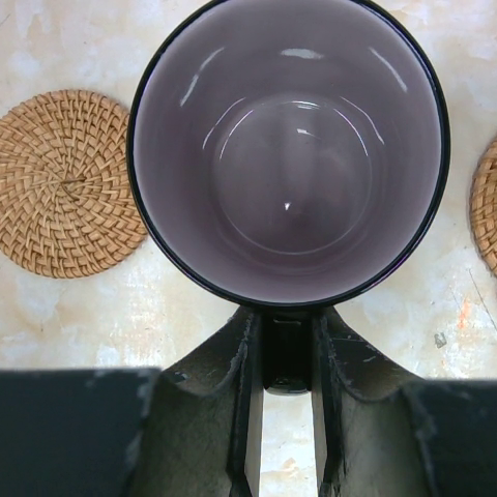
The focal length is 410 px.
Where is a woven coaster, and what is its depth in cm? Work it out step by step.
Pixel: (57, 207)
Edge pixels: (41, 94), (70, 276)
Size in the image = sqrt((70 - 41)^2 + (276 - 94)^2) = 184 px
True size: about 9.6 cm
Depth = focal length * true size / size in the image = 410 * 9.6 / 184 = 21.4 cm
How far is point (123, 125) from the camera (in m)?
0.206
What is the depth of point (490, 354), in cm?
20.5
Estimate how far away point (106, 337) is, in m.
0.214
